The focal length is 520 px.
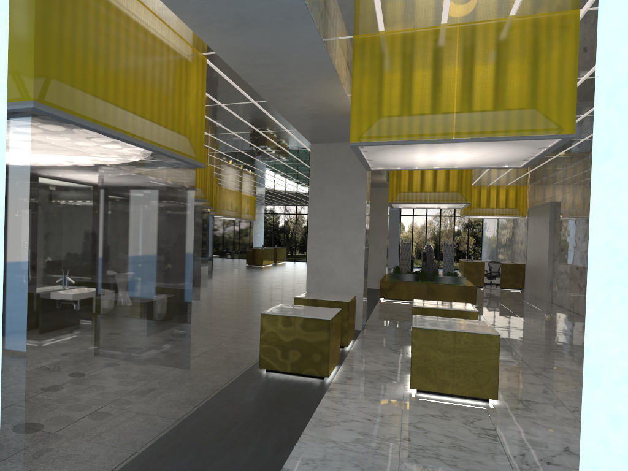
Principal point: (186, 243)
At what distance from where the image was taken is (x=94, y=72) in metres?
6.51

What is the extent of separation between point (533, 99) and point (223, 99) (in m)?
6.79

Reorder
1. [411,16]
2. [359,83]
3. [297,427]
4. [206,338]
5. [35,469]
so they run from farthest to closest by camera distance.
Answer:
[206,338], [359,83], [411,16], [297,427], [35,469]

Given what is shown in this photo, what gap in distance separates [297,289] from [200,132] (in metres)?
17.8

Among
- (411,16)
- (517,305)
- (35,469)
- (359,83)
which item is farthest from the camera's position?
(517,305)

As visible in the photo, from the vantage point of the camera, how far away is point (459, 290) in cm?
2122

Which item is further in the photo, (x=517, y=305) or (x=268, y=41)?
(x=517, y=305)

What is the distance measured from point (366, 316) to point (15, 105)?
49.2 feet

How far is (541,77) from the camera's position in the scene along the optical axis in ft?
24.8

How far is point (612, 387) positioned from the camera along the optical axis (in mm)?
490

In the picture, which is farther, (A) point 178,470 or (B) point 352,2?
(B) point 352,2

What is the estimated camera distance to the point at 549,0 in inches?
279

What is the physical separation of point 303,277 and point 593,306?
34.3 metres

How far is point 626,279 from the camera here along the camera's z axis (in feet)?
1.59

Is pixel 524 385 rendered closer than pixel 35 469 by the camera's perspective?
No

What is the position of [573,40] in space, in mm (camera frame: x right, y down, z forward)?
(5479, -2865, 7398)

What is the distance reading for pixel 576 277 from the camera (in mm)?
20247

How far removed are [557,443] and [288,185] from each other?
27558 mm

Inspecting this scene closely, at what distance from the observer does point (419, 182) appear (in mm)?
21473

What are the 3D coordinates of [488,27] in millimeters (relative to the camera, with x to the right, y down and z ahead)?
(4514, -3217, 7811)

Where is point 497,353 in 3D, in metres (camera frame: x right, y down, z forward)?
(4.93, 1.75, 8.30)

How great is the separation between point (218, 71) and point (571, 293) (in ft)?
61.0

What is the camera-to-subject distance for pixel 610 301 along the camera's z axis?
0.49 m
